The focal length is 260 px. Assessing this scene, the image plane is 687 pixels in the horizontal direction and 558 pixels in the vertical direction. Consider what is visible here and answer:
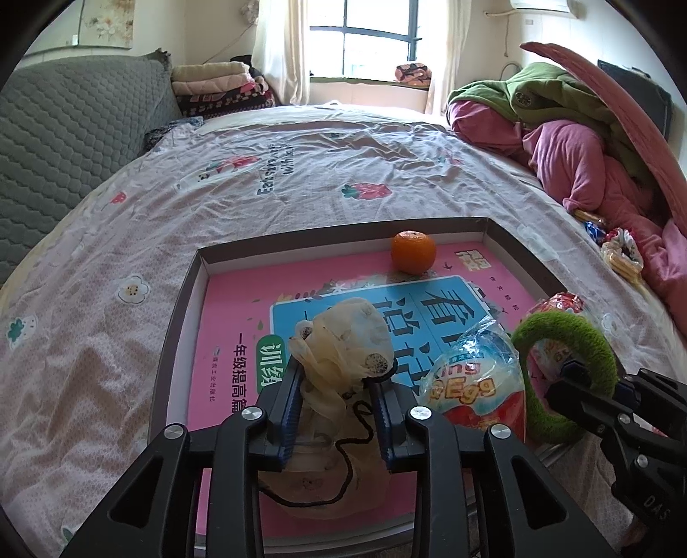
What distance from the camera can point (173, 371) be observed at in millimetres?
135

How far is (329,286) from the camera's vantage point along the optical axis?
0.709ft

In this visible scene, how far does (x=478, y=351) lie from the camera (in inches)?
4.28

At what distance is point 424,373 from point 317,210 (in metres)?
0.235

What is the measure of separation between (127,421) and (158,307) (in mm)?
106

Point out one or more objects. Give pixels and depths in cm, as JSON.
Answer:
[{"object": "shallow tray", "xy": [180, 301], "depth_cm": 16.7}, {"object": "cream cloth pouch", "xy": [344, 331], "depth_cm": 10.7}, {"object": "orange", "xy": [413, 252], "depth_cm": 21.3}]

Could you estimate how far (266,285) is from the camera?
0.217 m

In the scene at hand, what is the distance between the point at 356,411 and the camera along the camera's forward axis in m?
0.100

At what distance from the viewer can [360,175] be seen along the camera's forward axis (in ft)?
1.294

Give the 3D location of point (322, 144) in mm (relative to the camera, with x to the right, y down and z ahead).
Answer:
(-38, -327, 513)

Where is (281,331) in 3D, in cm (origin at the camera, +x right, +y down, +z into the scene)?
(-4.1, 2.6, 18.3)

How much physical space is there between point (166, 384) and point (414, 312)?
0.577 ft

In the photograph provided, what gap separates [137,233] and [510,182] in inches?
25.21

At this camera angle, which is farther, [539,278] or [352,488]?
[539,278]

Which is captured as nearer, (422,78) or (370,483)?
(370,483)

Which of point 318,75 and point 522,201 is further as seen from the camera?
point 318,75

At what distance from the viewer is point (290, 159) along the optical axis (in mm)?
437

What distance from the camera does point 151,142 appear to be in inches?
30.87
